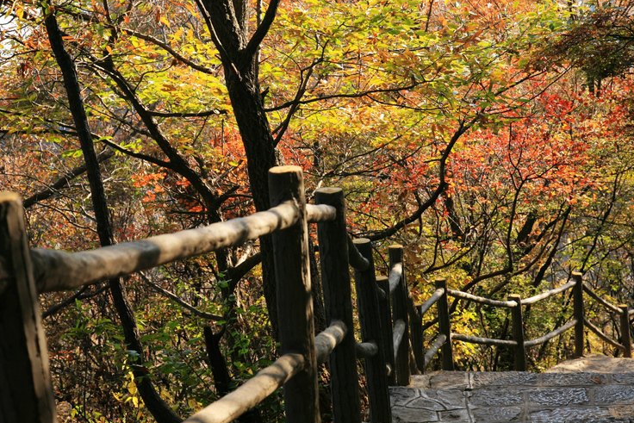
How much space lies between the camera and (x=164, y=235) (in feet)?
5.87

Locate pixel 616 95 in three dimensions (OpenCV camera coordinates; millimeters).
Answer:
(5526, -2147, 12442)

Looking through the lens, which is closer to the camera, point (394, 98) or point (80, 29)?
point (80, 29)

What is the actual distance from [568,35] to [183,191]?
543 cm

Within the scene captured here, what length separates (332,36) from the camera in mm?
5676

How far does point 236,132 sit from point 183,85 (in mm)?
2240

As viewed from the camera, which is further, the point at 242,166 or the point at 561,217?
the point at 561,217

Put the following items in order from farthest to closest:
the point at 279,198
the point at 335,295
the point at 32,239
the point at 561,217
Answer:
the point at 561,217 → the point at 32,239 → the point at 335,295 → the point at 279,198

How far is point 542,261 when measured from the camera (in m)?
14.5

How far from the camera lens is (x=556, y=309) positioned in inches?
583

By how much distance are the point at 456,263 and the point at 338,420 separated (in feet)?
29.2

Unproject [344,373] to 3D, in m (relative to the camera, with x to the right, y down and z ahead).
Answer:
(0.14, 0.78, 3.28)

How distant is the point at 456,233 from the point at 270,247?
766cm

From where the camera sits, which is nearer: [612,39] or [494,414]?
[494,414]

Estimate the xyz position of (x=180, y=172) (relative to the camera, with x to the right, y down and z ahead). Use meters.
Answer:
(-1.42, -0.40, 7.09)

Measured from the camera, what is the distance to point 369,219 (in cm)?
1076

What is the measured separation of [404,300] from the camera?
4784 millimetres

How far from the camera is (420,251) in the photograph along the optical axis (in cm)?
1024

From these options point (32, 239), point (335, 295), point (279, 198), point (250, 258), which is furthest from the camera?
point (32, 239)

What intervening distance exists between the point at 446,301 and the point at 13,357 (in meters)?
5.61

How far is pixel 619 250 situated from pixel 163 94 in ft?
45.8

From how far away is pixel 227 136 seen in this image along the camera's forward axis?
359 inches

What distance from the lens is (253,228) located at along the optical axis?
2165 mm
